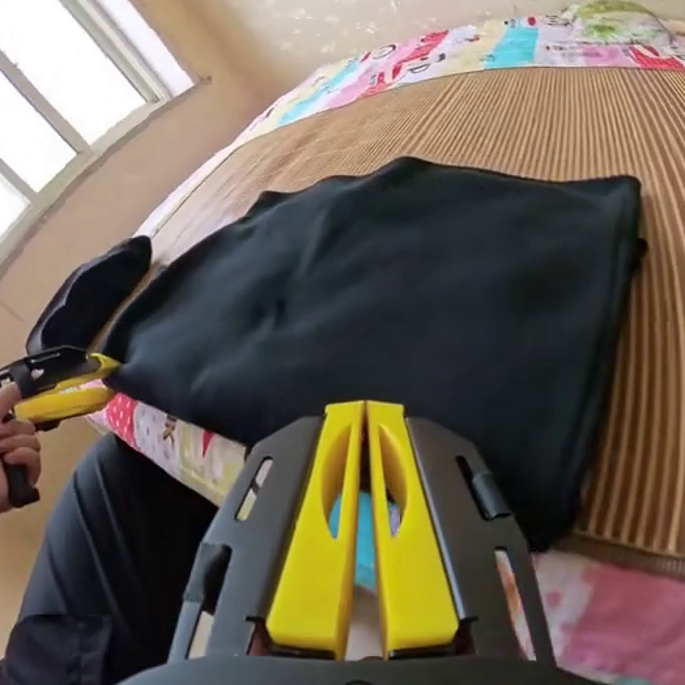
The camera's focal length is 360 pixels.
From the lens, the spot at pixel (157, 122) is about 1458 millimeters away.
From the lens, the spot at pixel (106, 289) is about 646 millimeters away.
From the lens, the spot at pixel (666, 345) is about 176 millimeters away.
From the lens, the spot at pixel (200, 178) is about 1044 millimeters away.
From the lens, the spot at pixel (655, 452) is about 142 millimeters away.
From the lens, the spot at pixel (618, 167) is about 307 millimeters away.
